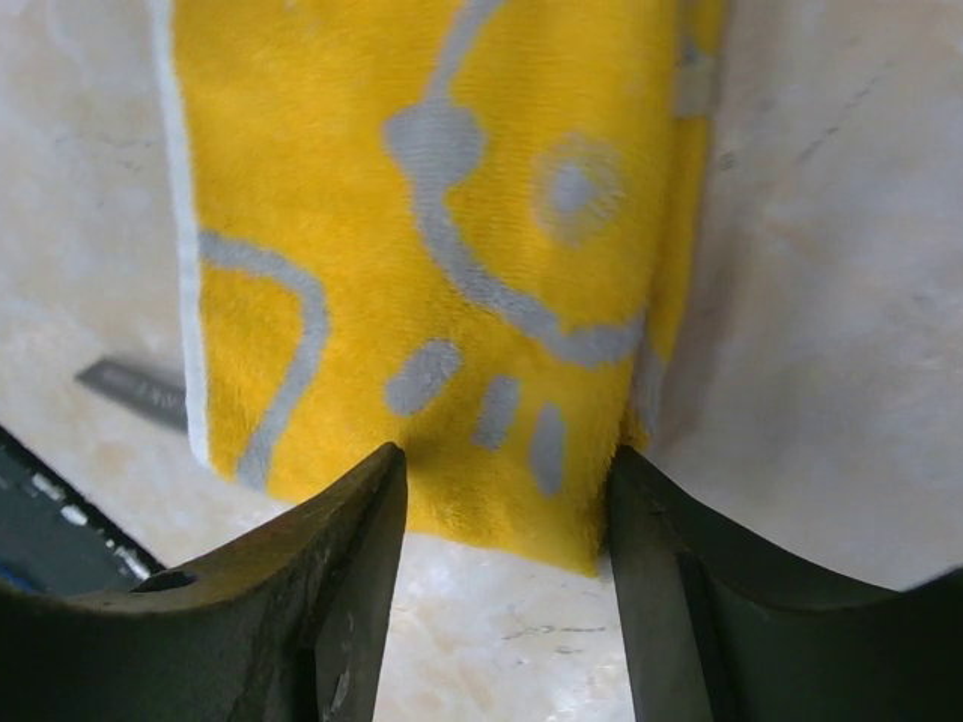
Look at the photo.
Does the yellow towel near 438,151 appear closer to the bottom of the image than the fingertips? No.
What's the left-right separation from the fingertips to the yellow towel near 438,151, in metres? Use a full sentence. In the left-right direction, the yellow towel near 438,151 is displaced from the claw by 0.014 m to the left.
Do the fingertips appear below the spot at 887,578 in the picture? No.
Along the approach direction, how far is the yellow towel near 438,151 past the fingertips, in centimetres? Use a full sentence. The yellow towel near 438,151 lies ahead of the gripper tips, along the gripper axis, by 3.8 cm.
